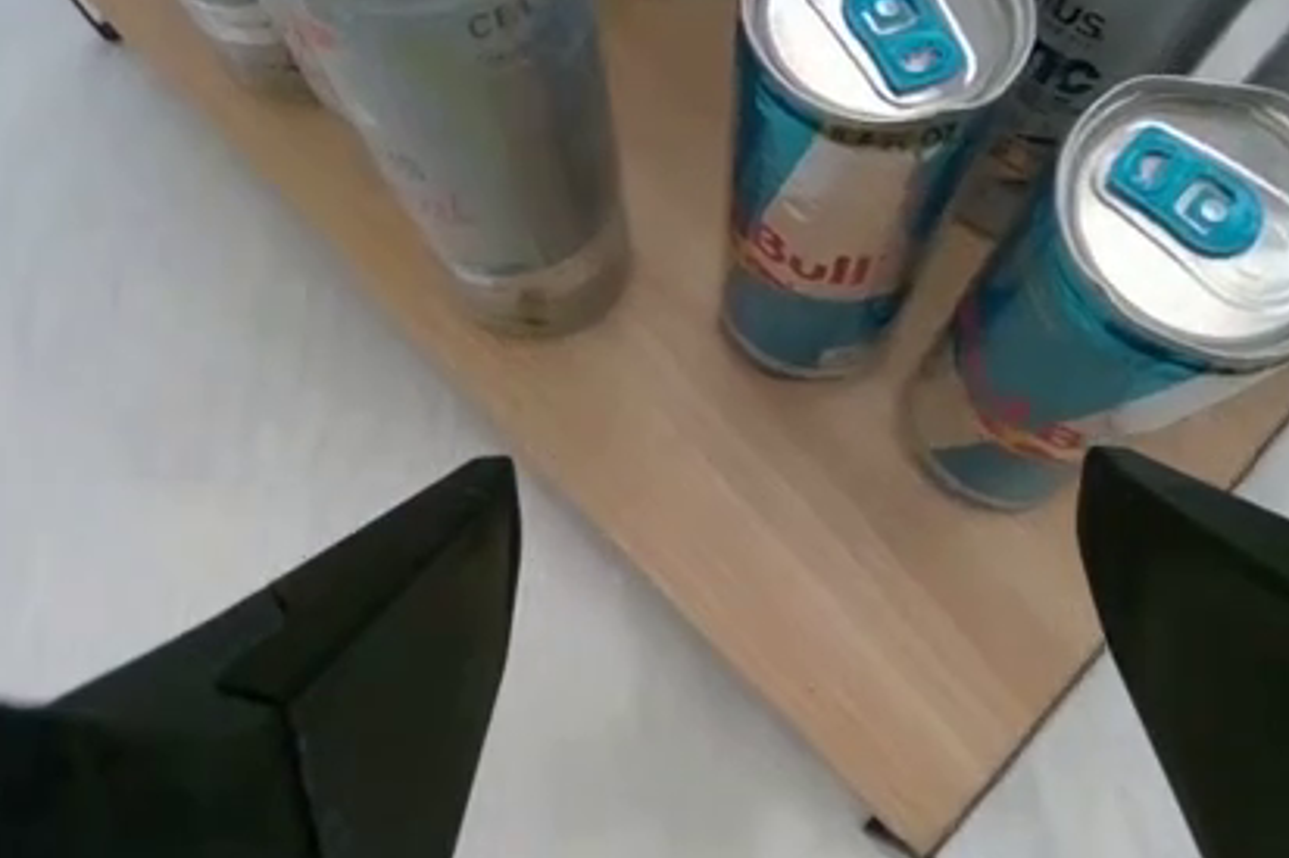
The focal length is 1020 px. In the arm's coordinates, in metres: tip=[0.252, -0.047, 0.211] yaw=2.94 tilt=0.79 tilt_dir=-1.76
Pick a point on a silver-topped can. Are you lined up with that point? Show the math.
Silver-topped can: at (1181, 269)
Going straight down, the gripper lands at: (750, 684)
Gap right in the image ≈ 0.066 m
Gap up in the image ≈ 0.049 m
Image right, in the arm's axes = (cos(yaw), sin(yaw)) = (cos(2.94), sin(2.94)) = (-0.980, 0.200)
Image up, in the arm's axes = (-sin(yaw), cos(yaw)) = (-0.200, -0.980)
Move = gap right · image right + gap up · image up = 0.066 · (-0.980, 0.200) + 0.049 · (-0.200, -0.980) = (-0.074, -0.035) m
New position = tip + move = (0.252, -0.047) + (-0.074, -0.035) = (0.178, -0.082) m
Distance to move = √((-0.074)² + (-0.035)²) = 0.082 m
Lined up (within 0.02 m)? 0.082 ≥ 0.02, so no
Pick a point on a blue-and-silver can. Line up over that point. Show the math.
Blue-and-silver can: at (887, 17)
Going straight down, the gripper lands at: (750, 684)
Gap right in the image ≈ 0.023 m
Gap up in the image ≈ 0.099 m
Image right, in the arm's axes = (cos(yaw), sin(yaw)) = (cos(2.94), sin(2.94)) = (-0.980, 0.200)
Image up, in the arm's axes = (-sin(yaw), cos(yaw)) = (-0.200, -0.980)
Move = gap right · image right + gap up · image up = 0.023 · (-0.980, 0.200) + 0.099 · (-0.200, -0.980) = (-0.042, -0.092) m
New position = tip + move = (0.252, -0.047) + (-0.042, -0.092) = (0.210, -0.139) m
Distance to move = √((-0.042)² + (-0.092)²) = 0.101 m
Already lined up (within 0.02 m)? 0.101 ≥ 0.02, so no
